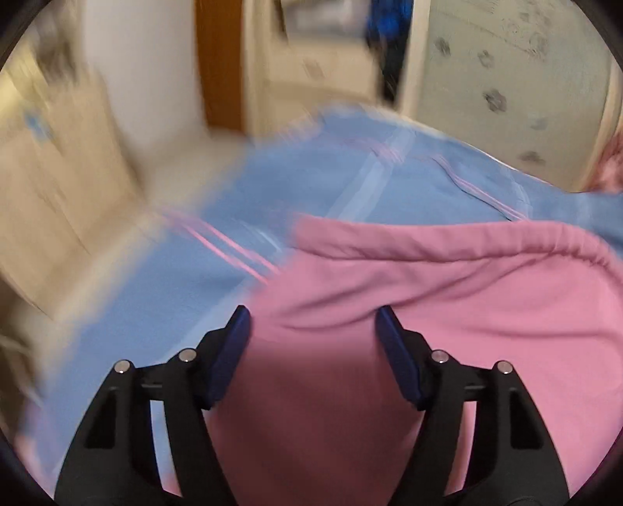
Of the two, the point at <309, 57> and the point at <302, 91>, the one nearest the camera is the point at <309, 57>.
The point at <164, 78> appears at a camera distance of 1.058 metres.
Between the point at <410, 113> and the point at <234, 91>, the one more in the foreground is the point at <410, 113>.
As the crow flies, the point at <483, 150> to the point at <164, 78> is 1.796 metres.
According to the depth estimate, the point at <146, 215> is 1.048 metres from the camera.
